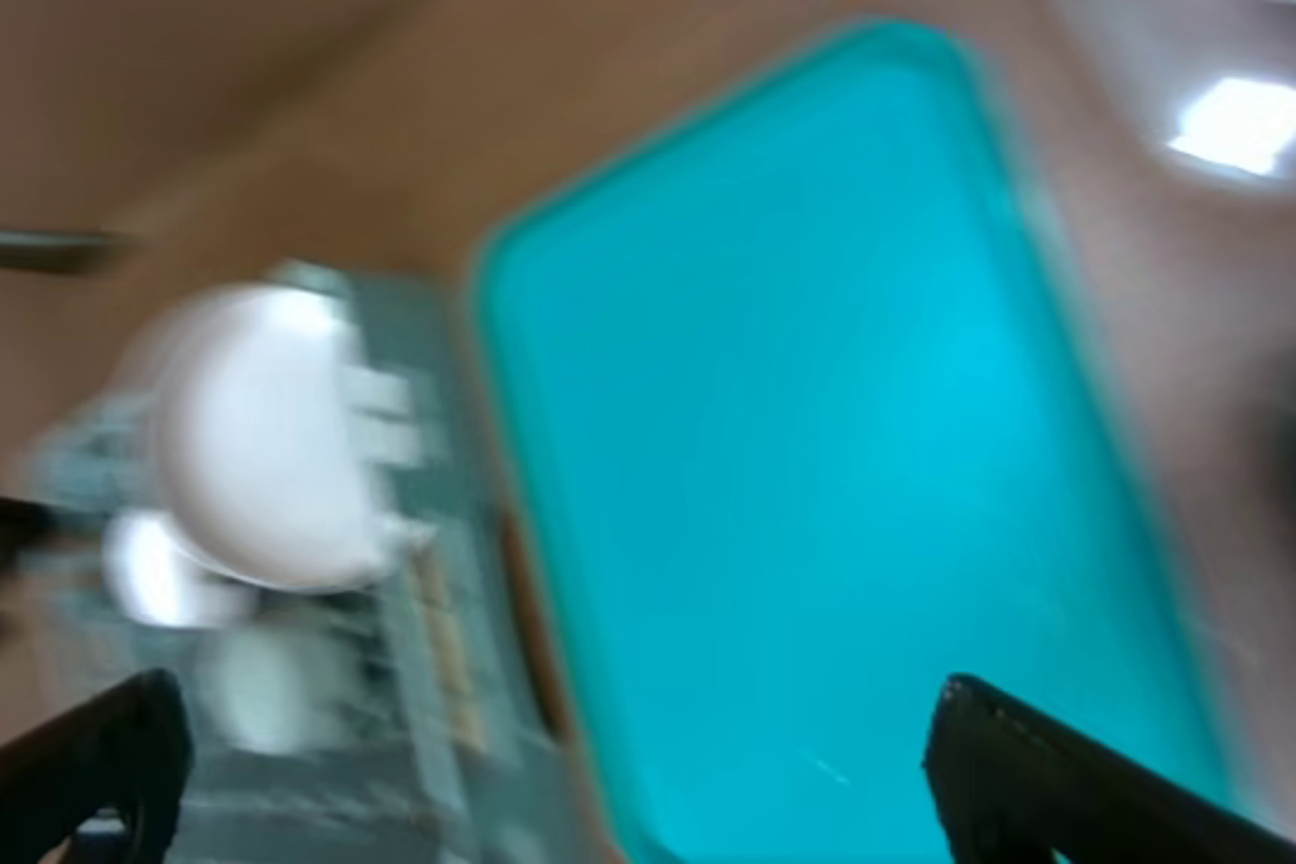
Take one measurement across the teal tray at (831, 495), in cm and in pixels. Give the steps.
Physical span ≈ 31.4 cm
Edge pixels: (542, 565), (1094, 399)
Span in pixels = √((1094 - 542)² + (565 - 399)²) = 576 px
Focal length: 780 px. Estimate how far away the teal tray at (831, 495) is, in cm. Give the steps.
Distance = focal length × physical span / span in pixels = 780 × 31.4 / 576 = 42.5 cm
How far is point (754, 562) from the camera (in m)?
0.428
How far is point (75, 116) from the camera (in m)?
0.600
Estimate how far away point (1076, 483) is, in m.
0.333
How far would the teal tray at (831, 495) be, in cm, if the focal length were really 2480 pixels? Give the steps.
Distance = focal length × physical span / span in pixels = 2480 × 31.4 / 576 = 135.2 cm
